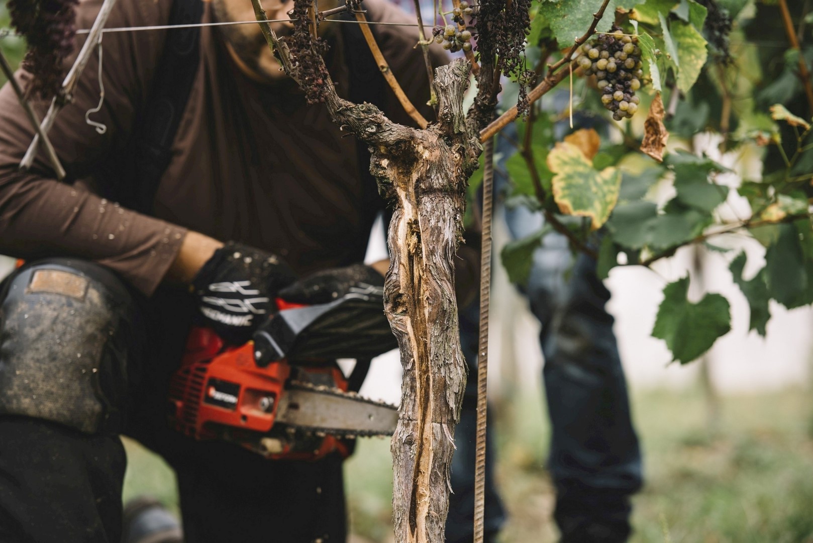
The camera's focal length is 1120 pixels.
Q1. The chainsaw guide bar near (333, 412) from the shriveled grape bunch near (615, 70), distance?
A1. ~61.8 centimeters

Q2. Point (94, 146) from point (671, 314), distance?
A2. ~83.0 centimeters

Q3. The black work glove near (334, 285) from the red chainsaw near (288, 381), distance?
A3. ~14.9 centimeters

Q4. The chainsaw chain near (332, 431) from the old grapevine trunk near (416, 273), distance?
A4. ~48.4 centimeters

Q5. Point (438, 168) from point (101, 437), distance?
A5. ~56.5 centimeters

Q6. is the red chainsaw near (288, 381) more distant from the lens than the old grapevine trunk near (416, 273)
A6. yes

